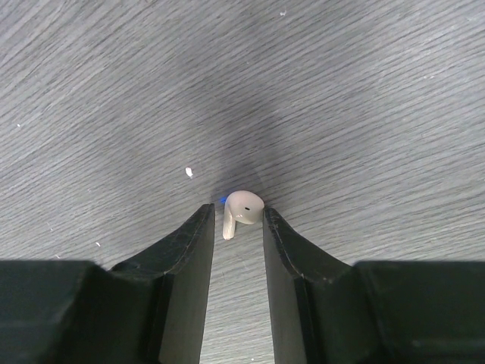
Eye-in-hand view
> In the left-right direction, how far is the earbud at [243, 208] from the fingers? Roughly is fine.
3 millimeters right.
